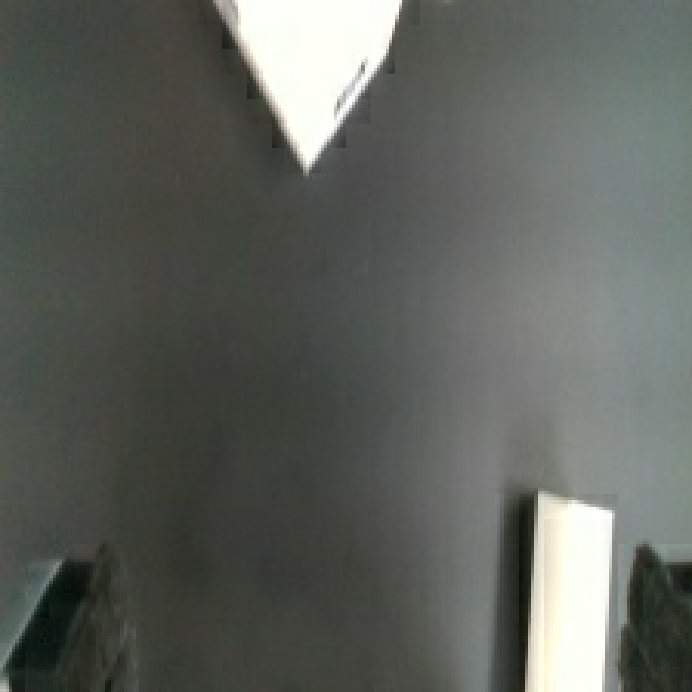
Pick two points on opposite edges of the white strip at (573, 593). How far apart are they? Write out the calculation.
Real span ~ 3.4 cm
Opposite edges: (529, 591), (606, 595)
Span in the image = sqrt((606 - 529)**2 + (595 - 591)**2) = 77 px
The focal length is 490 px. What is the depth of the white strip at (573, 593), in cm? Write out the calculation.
Depth = focal length * real span / span in the image = 490 * 3.4 / 77 = 21.6 cm
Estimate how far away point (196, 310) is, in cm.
23.1
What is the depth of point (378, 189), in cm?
24.6
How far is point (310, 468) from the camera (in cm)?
23.3
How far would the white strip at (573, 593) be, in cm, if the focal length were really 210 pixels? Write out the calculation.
Depth = focal length * real span / span in the image = 210 * 3.4 / 77 = 9.3 cm
